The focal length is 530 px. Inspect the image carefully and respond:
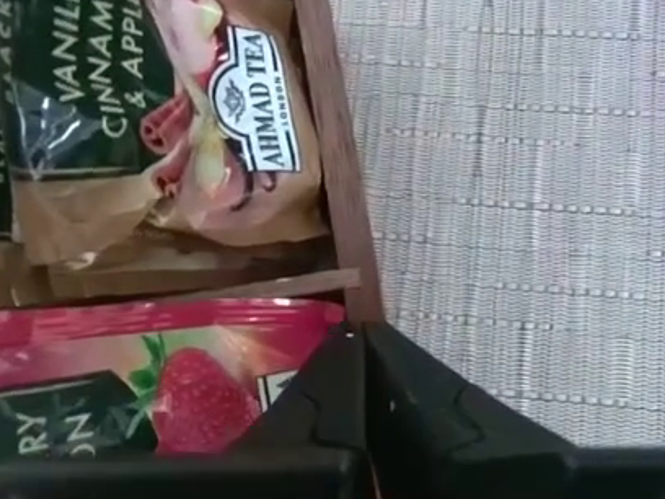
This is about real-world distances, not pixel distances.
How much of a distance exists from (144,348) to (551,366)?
0.348ft

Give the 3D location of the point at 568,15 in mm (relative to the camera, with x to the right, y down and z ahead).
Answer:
(64, -64, 146)

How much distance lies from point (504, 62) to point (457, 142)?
2.6 cm

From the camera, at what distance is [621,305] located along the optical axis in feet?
0.47

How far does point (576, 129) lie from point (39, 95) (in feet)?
0.43

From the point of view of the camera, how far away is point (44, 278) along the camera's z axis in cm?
9.7

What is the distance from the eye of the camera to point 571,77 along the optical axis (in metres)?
0.15

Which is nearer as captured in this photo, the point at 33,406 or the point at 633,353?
the point at 33,406

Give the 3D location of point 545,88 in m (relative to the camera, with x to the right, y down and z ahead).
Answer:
(0.058, -0.044, 0.146)

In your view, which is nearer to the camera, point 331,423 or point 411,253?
point 331,423

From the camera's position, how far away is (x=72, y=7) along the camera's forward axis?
0.303 feet

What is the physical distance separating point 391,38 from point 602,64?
0.06 m

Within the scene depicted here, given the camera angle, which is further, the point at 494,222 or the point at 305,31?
the point at 494,222

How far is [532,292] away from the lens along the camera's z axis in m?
0.14

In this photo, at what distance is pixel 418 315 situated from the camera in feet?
0.48

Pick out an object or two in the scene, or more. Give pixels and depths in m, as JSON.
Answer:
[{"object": "red tea packet", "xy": [132, 392], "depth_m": 0.090}, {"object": "tray", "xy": [333, 155], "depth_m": 0.109}]

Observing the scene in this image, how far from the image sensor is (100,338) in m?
0.09

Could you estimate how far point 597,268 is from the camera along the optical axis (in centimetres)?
14.4
